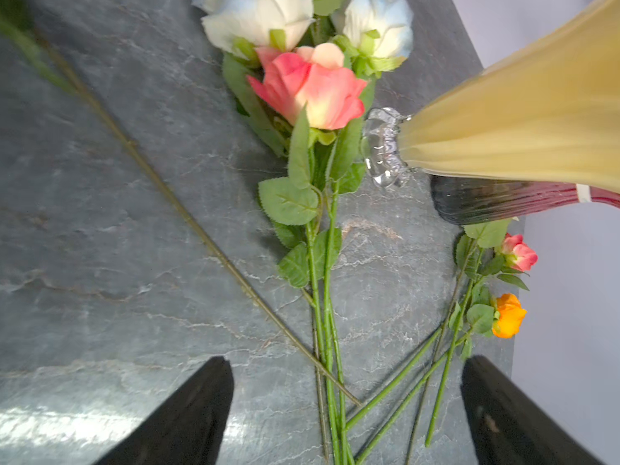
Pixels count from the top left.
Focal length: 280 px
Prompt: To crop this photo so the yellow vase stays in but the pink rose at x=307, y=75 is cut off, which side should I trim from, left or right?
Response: left

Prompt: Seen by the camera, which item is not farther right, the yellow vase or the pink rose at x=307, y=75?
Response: the pink rose

